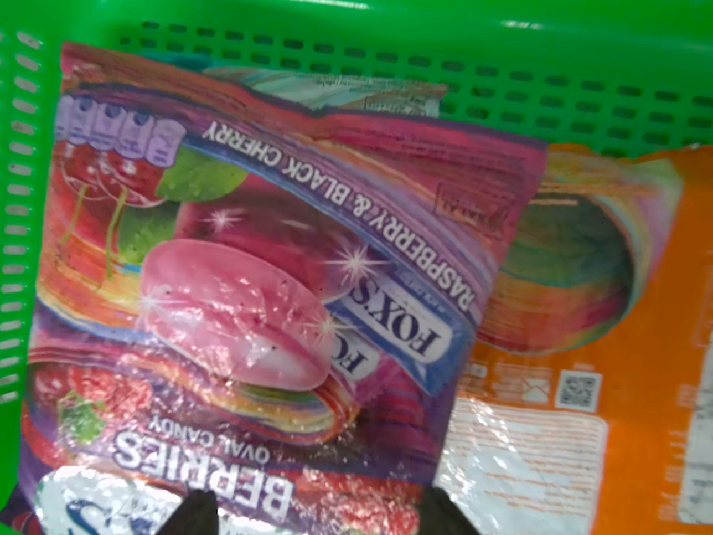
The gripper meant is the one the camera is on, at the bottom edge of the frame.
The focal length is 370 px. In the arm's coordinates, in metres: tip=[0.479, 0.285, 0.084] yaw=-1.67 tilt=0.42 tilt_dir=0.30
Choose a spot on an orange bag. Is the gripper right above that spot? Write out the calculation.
Orange bag: at (648, 464)
Spot straight below the gripper: (326, 487)
Error right in the picture ≈ 0.096 m
Error up in the picture ≈ 0.001 m
Picture right, in the arm's axes = (cos(yaw), sin(yaw)) = (cos(-1.67), sin(-1.67)) = (-0.099, -0.995)
Picture up, in the arm's axes = (-sin(yaw), cos(yaw)) = (0.995, -0.099)
Move = error right × picture right + error up × picture up = 0.096 × (-0.099, -0.995) + 0.001 × (0.995, -0.099) = (-0.009, -0.096) m
Target = tip + move = (0.479, 0.285) + (-0.009, -0.096) = (0.470, 0.189) m
Distance to move = √((-0.009)² + (-0.096)²) = 0.096 m
Lined up (within 0.02 m)? 0.096 ≥ 0.02, so no
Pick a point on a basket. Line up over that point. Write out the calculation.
Basket: at (630, 60)
Spot straight below the gripper: (326, 487)
Error right in the picture ≈ 0.094 m
Error up in the picture ≈ 0.122 m
Picture right, in the arm's axes = (cos(yaw), sin(yaw)) = (cos(-1.67), sin(-1.67)) = (-0.099, -0.995)
Picture up, in the arm's axes = (-sin(yaw), cos(yaw)) = (0.995, -0.099)
Move = error right × picture right + error up × picture up = 0.094 × (-0.099, -0.995) + 0.122 × (0.995, -0.099) = (0.112, -0.106) m
Target = tip + move = (0.479, 0.285) + (0.112, -0.106) = (0.591, 0.179) m
Distance to move = √(0.112² + (-0.106)²) = 0.154 m
Lined up to begin with (within 0.02 m)? 0.154 ≥ 0.02, so no
